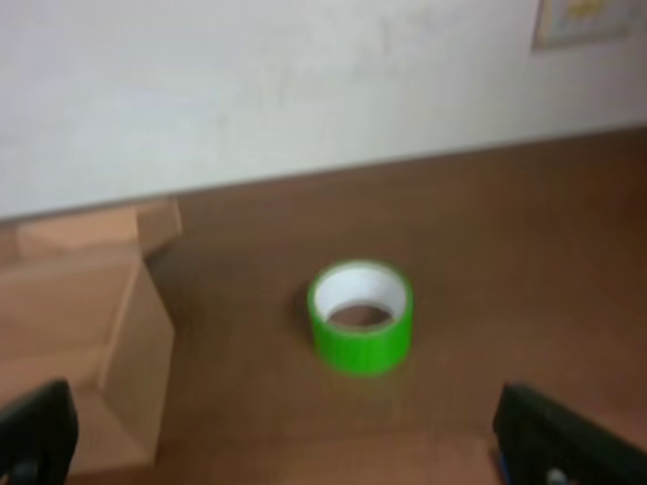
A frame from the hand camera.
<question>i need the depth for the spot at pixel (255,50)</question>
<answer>That's 55.0 centimetres.</answer>
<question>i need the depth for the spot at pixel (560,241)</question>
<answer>That's 47.2 centimetres.</answer>
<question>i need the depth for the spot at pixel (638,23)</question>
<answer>That's 59.2 centimetres.</answer>
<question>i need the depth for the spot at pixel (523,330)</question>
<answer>That's 39.0 centimetres.</answer>
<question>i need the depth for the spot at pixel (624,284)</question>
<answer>That's 42.0 centimetres.</answer>
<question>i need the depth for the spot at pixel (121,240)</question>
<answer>That's 48.9 centimetres.</answer>
